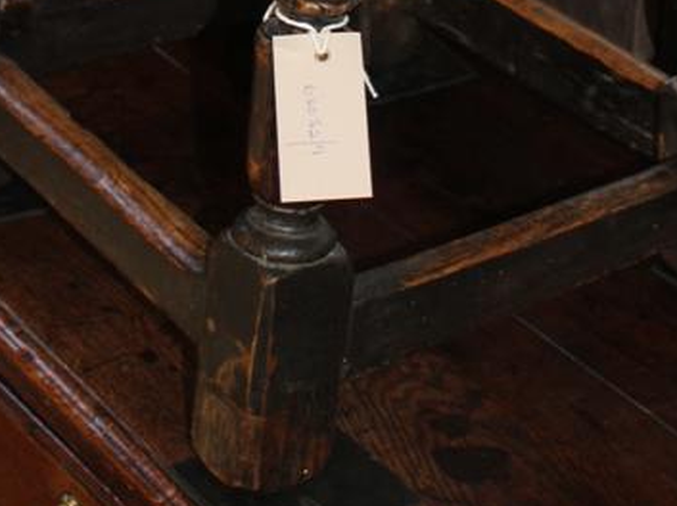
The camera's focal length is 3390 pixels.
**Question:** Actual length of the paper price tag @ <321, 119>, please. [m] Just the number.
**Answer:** 0.07

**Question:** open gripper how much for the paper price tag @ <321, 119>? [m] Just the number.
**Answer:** 0.03

